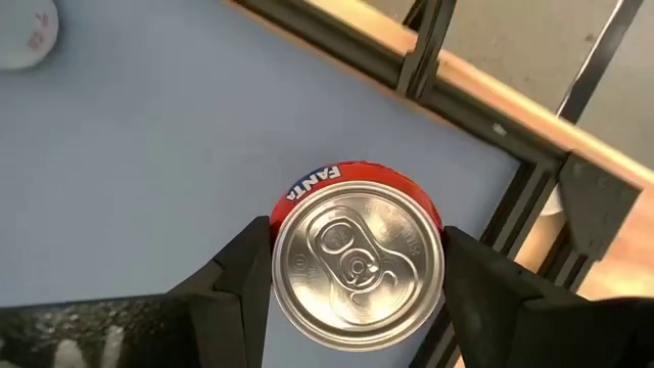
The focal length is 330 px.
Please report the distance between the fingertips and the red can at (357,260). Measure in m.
0.012
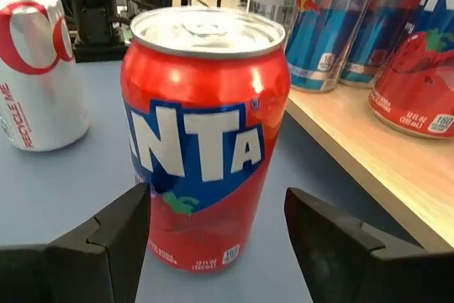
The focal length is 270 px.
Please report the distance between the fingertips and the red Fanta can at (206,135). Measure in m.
0.030
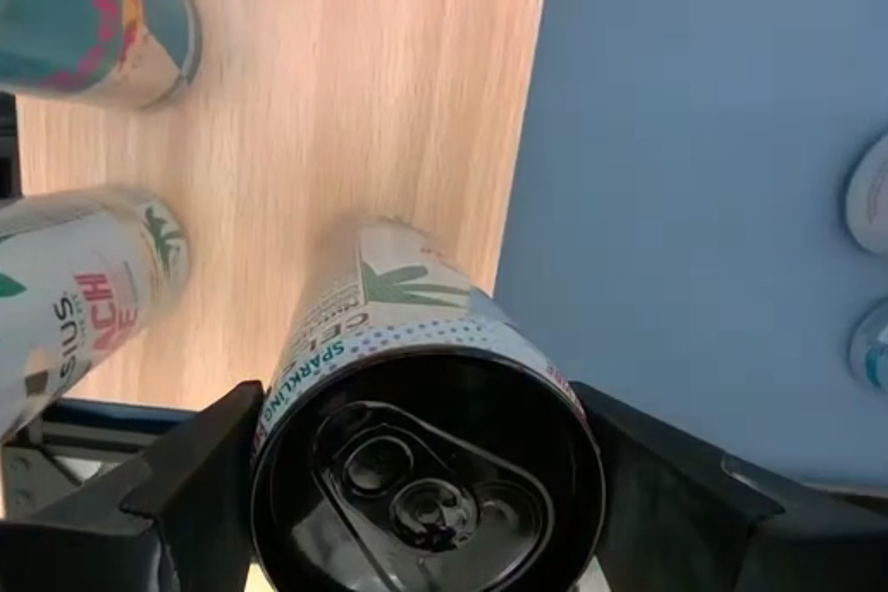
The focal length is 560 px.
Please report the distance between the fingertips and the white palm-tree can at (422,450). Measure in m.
0.026
